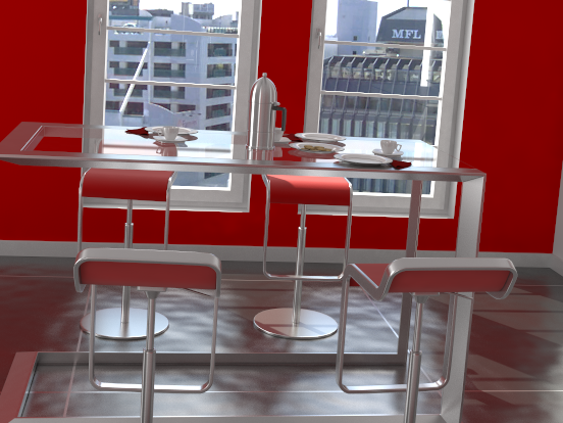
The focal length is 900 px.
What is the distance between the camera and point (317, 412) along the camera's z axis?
11.7ft

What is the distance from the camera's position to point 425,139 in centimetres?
569

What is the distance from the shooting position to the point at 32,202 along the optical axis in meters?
5.31

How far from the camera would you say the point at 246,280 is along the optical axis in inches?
204

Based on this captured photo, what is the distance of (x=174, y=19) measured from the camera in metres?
5.30

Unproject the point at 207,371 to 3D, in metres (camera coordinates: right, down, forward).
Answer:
(-0.31, 0.67, 3.88)

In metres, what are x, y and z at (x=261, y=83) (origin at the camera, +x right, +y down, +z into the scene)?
(-0.07, -0.48, 3.36)

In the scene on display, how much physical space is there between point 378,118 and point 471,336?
1.67 metres

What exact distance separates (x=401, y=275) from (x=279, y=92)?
293cm

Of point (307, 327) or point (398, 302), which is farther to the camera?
point (398, 302)

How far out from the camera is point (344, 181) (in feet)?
14.1

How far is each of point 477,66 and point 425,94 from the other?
363mm

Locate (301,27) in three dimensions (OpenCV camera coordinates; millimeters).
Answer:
(118, -1091, 5298)

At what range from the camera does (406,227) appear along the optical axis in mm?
5675

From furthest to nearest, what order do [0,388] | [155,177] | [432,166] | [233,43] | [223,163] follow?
[233,43], [155,177], [0,388], [432,166], [223,163]

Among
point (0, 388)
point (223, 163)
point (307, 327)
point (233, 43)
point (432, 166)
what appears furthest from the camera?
point (233, 43)

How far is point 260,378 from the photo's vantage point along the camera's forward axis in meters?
3.84

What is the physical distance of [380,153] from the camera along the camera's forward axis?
342cm

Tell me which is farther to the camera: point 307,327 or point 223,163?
point 307,327

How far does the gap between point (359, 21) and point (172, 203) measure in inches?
62.8

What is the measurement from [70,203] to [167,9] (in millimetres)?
1275

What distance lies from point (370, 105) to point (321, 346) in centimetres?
190

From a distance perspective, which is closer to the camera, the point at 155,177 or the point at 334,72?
the point at 155,177
